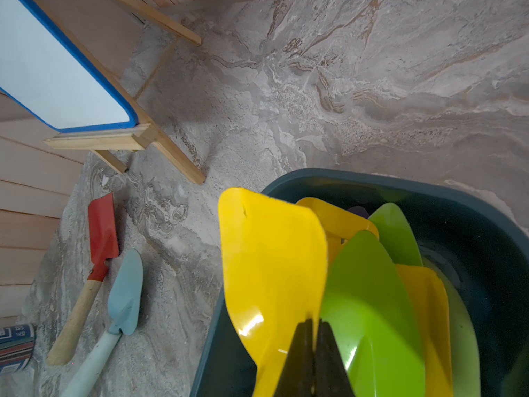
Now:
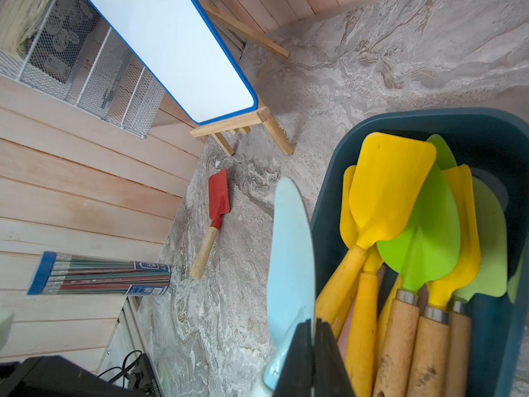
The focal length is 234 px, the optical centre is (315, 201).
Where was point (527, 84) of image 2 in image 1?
[491, 135]
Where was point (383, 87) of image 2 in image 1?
[320, 107]
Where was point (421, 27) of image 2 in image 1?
[365, 34]
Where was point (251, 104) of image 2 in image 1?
[127, 119]
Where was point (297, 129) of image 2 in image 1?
[211, 148]
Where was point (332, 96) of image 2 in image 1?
[256, 108]
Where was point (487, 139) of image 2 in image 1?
[454, 220]
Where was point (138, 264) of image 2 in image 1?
out of view
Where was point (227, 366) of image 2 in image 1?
out of view
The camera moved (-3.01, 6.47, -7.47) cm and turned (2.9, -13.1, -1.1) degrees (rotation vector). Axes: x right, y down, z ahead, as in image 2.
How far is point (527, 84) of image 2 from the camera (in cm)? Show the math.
Same point in image 1: (491, 135)
Lens distortion: small, but non-square pixels can throw off triangulation
Estimated depth ~ 21.3 cm
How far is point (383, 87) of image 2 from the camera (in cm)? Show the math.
Same point in image 1: (320, 107)
Lens distortion: small, but non-square pixels can throw off triangulation
Estimated depth ~ 31.0 cm
